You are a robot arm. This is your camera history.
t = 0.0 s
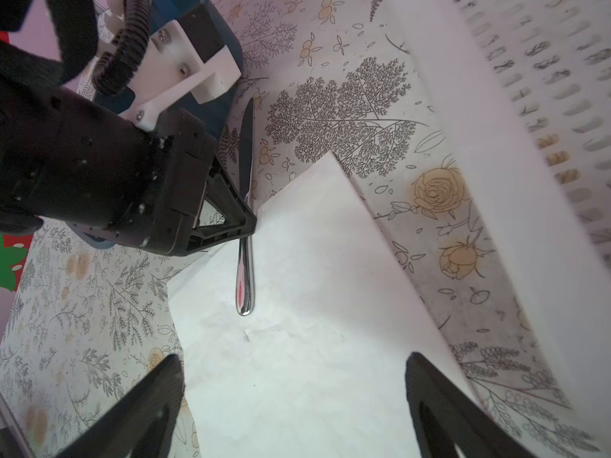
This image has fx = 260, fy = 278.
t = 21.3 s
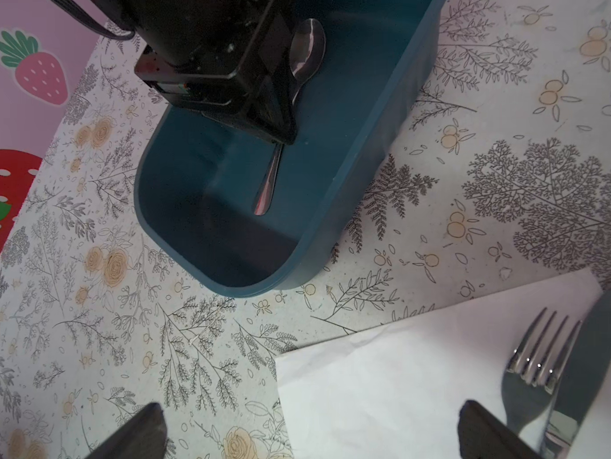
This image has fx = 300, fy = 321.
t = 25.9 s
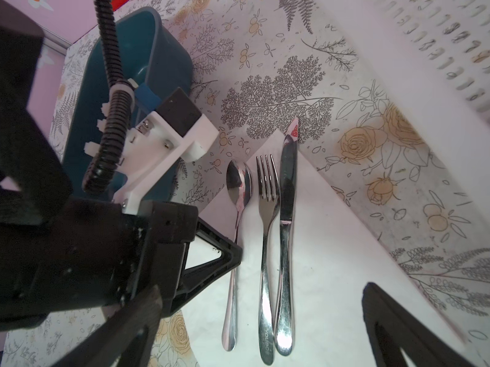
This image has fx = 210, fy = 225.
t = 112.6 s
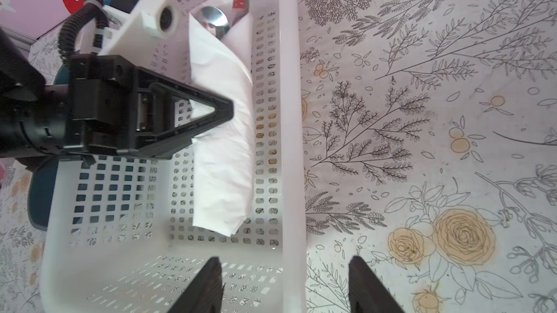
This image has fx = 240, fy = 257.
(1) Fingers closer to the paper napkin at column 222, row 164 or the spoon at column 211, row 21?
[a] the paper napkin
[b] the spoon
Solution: a
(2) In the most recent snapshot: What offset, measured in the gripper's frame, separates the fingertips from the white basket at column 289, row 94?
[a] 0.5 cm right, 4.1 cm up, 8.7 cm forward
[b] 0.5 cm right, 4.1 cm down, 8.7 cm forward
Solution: a
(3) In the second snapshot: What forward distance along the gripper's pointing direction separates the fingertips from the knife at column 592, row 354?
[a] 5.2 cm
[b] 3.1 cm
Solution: a
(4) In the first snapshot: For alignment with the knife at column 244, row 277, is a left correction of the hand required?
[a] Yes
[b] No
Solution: a
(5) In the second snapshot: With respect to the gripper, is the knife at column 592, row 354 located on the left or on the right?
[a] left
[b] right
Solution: b
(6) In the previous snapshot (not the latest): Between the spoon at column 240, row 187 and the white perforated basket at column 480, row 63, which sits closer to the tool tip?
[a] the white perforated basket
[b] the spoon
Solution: b
